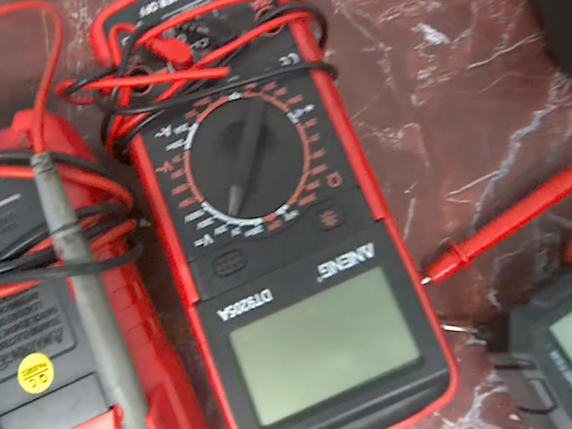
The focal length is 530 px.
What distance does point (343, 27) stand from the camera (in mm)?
247

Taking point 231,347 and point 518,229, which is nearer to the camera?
point 231,347

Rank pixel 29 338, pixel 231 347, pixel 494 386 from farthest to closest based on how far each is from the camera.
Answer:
pixel 494 386 → pixel 231 347 → pixel 29 338

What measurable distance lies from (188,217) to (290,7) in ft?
0.288

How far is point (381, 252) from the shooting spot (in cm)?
20.6

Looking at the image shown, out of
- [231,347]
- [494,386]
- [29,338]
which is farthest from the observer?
[494,386]

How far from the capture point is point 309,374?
8.01 inches

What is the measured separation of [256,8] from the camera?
0.209 metres

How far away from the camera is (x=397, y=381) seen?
0.660 feet

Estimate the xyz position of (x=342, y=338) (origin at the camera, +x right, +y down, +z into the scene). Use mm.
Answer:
(19, 41, 204)

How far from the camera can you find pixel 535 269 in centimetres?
24.1

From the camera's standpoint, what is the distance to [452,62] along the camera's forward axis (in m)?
0.247

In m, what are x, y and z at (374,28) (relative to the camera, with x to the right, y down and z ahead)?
(0.040, -0.082, 0.247)

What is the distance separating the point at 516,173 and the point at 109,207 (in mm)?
172

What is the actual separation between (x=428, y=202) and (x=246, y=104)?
91 mm

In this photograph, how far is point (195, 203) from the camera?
8.10 inches

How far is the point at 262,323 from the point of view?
0.669ft

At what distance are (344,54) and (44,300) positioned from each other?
0.528ft

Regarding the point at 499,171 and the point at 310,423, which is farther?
the point at 499,171

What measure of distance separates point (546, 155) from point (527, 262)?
0.044 meters

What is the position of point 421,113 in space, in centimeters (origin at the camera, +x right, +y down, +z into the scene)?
(5.9, -4.3, 24.5)

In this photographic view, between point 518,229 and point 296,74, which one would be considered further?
point 518,229

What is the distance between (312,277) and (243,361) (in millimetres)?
38
